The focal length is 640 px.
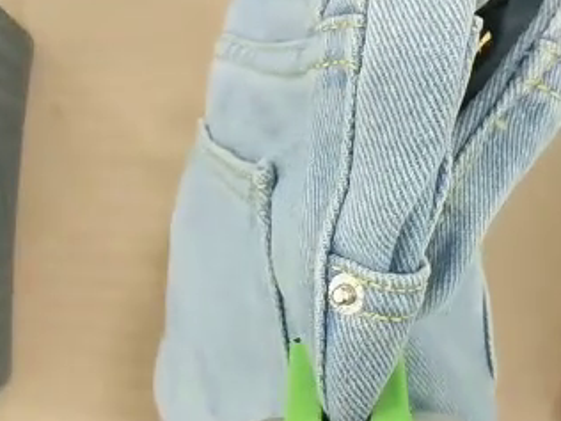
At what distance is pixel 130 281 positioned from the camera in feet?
1.54

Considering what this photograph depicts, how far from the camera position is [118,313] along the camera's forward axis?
0.47 metres

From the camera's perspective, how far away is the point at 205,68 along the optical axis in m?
0.47

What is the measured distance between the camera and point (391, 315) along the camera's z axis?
0.372ft

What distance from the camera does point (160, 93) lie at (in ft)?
1.54

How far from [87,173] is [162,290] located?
0.338 feet

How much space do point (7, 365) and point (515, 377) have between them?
39.3cm

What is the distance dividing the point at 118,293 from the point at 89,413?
0.319ft

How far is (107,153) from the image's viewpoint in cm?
47.2

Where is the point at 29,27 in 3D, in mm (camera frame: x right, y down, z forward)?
(-202, -142, 475)

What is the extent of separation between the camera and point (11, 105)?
0.45 m

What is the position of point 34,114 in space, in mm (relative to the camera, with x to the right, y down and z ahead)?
(-191, -73, 474)

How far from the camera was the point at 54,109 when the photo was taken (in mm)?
474

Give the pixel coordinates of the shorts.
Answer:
(380, 116)

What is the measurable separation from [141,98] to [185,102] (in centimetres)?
3.4
